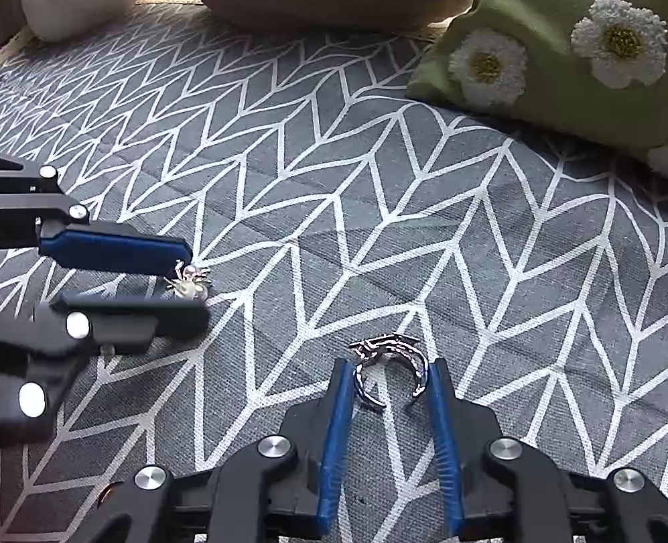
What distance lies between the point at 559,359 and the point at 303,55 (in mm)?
240

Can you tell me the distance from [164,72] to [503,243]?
268 millimetres

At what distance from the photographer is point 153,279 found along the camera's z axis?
15.9cm

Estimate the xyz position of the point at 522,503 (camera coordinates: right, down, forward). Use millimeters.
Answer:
(32, 42, 59)

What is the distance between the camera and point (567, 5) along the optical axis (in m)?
0.139

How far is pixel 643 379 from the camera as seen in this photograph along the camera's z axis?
4.49 inches

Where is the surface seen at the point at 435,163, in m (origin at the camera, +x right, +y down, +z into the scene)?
(0.045, -0.049, 0.178)

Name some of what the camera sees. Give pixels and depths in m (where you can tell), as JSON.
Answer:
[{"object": "brooch", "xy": [187, 281], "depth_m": 0.153}, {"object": "open silver ring", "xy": [390, 354]}]

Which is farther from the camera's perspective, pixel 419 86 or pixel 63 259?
pixel 419 86

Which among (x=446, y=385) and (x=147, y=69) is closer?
(x=446, y=385)

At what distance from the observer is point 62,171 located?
211 mm

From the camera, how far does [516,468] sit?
2.69 inches

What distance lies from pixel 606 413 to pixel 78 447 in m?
0.185

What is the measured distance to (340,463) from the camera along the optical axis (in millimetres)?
83

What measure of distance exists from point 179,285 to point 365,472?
9.5 centimetres

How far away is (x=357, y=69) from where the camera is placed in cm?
23.4

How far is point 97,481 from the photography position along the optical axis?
0.368 ft

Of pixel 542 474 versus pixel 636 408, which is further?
pixel 636 408
